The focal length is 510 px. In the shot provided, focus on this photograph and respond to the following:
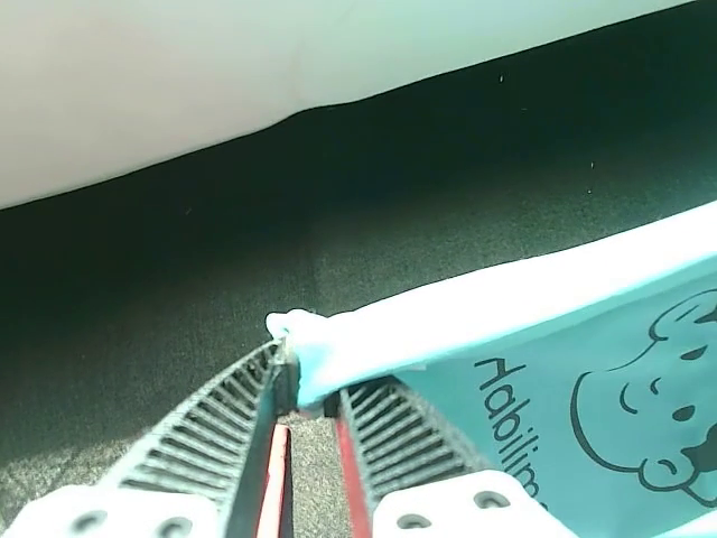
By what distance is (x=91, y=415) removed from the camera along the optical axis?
1.111ft

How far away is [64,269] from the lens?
390mm

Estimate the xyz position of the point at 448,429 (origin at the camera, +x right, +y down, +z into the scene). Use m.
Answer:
(0.018, 0.029, 0.090)

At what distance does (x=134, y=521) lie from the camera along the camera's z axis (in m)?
0.068

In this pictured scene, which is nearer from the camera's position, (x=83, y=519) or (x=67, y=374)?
(x=83, y=519)

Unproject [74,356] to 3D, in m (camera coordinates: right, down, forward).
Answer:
(-0.191, 0.067, 0.359)

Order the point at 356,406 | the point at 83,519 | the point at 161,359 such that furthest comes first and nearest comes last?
the point at 161,359, the point at 356,406, the point at 83,519

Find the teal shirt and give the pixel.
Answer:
(538, 325)

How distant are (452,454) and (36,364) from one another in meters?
0.372

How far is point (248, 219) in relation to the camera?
37.0 centimetres

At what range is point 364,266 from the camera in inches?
14.19

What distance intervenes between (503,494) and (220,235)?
0.319 meters

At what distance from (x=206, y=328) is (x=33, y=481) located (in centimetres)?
15.1

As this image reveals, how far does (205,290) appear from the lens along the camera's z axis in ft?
1.153

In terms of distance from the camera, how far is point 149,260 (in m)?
0.372

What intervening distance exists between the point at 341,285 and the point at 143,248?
0.491 feet

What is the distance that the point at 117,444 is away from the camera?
0.326 m

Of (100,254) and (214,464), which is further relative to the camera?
(100,254)
